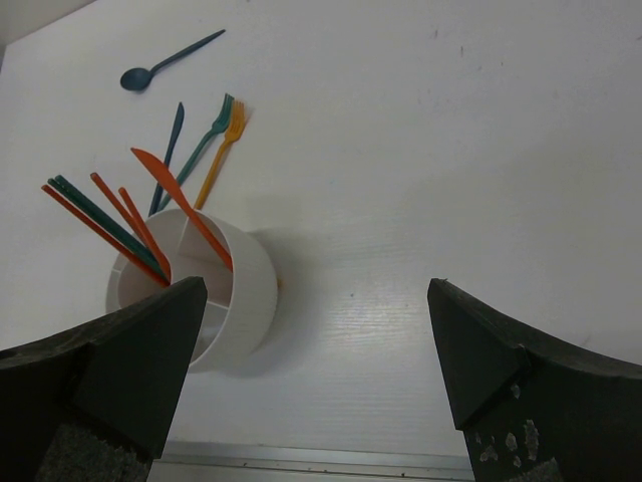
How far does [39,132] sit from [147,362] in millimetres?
732

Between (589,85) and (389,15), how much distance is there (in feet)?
0.72

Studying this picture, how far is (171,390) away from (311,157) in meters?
0.34

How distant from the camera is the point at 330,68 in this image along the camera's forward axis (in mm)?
449

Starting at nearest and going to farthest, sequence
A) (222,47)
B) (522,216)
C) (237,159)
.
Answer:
(522,216), (237,159), (222,47)

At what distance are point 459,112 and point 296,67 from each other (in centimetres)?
20.7

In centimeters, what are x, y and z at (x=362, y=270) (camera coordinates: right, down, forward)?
(3.1, 3.1, 37.8)

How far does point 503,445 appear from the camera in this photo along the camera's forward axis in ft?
0.27

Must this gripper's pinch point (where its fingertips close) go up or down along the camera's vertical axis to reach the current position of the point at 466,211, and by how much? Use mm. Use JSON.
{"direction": "up", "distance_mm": 43}

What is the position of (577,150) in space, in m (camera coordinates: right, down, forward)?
(0.208, -0.074, 0.328)

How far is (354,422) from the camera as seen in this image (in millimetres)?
350

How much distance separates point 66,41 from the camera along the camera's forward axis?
0.69 meters

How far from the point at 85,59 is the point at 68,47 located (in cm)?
6.8

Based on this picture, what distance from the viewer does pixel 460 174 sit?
0.36 m

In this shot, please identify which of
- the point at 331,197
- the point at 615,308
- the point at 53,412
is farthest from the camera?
the point at 331,197

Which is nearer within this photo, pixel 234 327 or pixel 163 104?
pixel 234 327

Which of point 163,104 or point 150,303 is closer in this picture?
point 150,303

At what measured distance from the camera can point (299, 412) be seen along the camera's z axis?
37.1cm

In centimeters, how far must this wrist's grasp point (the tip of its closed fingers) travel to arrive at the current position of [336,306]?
23.6

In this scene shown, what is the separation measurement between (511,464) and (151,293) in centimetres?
34.5

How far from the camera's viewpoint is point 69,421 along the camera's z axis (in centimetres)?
7.8

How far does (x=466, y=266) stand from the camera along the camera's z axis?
0.34m

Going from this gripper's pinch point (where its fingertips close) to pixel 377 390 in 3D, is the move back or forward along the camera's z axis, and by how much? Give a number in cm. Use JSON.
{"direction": "forward", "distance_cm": 19.9}

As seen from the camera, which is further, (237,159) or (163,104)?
(163,104)

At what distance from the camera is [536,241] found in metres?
0.32

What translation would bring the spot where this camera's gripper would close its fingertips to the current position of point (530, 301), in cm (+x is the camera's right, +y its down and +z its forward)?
(16.8, 3.2, 16.7)

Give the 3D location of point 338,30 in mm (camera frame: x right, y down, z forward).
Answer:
(10, -242, 457)
